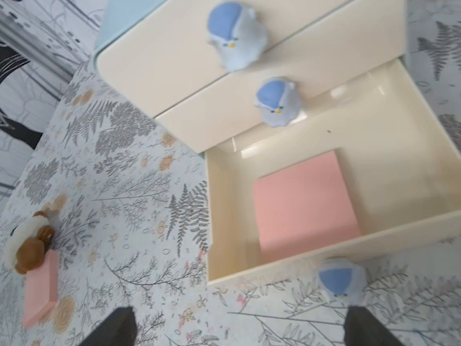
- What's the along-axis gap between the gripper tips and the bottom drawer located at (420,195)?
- about 10.1 cm
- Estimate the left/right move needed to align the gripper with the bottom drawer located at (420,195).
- right 12.7 cm
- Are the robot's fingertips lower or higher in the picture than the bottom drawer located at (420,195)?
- lower
